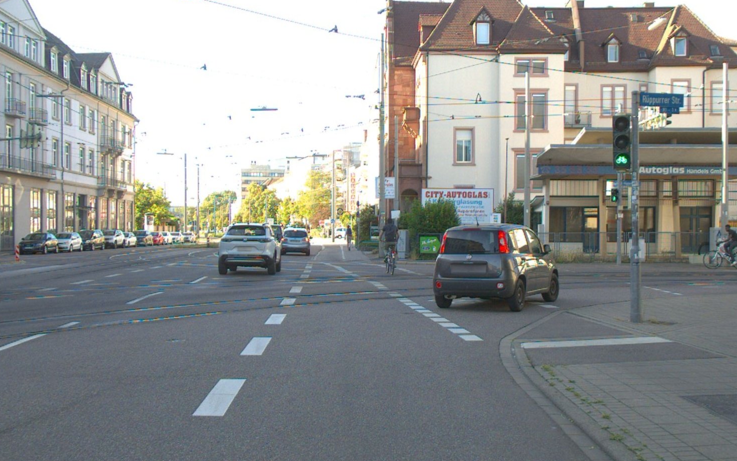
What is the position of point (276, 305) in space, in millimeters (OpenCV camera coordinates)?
(-1774, 1381, 15568)

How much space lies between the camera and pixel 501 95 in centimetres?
5537

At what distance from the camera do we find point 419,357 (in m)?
9.19

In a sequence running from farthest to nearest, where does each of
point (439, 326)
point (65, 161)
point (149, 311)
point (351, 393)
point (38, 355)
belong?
point (65, 161) > point (149, 311) > point (439, 326) > point (38, 355) > point (351, 393)

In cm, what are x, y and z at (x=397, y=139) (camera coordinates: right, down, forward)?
(219, -653, 6108)

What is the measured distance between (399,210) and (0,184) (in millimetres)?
28499

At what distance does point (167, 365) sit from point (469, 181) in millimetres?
48194

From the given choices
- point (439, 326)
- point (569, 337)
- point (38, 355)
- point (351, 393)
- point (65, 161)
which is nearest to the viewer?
point (351, 393)

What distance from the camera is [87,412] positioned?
638 cm

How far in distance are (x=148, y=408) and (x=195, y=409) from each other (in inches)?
15.6

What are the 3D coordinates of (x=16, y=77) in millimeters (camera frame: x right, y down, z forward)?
(-25784, -10707, 58943)

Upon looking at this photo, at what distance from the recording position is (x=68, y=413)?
6.47 meters

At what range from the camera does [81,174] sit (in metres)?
74.0

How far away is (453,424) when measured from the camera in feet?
20.2

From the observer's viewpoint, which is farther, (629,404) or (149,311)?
(149,311)

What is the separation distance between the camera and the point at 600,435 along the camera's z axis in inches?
230

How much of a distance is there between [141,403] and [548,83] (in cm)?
5187

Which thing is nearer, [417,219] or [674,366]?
[674,366]

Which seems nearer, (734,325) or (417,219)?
(734,325)

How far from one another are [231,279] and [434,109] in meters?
34.5

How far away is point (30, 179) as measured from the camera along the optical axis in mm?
61062

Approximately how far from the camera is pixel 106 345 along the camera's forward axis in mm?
10118

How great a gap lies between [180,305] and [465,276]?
18.2 feet
